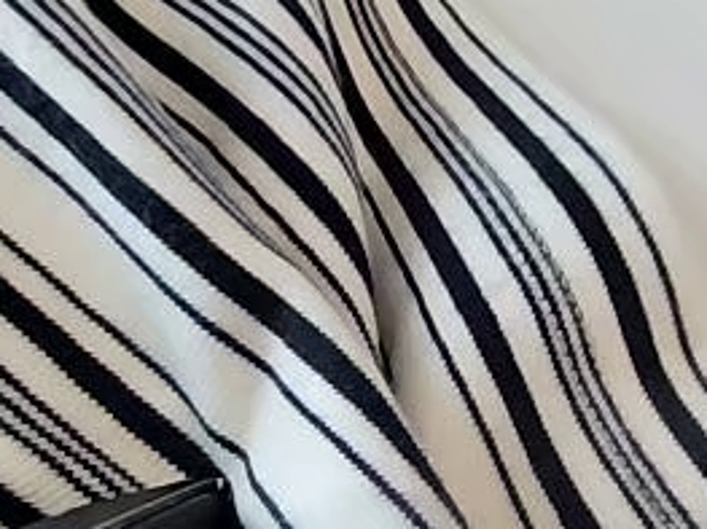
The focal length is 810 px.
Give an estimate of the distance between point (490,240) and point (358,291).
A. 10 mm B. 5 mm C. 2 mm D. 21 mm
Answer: D
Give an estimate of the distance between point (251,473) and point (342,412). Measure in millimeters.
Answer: 12 mm
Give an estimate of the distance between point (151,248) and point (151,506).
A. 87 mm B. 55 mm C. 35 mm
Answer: C
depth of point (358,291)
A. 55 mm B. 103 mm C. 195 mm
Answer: B
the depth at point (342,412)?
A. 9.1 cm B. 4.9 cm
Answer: A
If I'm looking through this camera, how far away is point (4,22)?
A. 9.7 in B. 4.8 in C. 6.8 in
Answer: B
